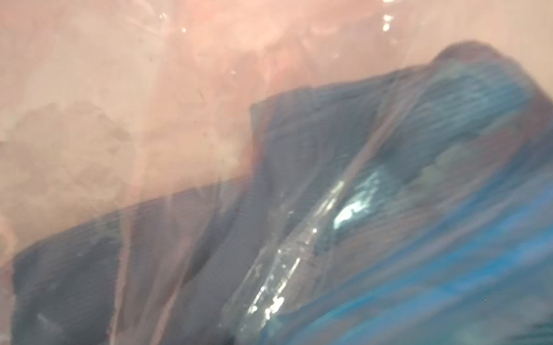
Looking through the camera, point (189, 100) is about eleven centimetres away.
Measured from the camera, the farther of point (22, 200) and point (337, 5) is point (337, 5).
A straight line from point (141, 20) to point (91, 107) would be three centimetres long.
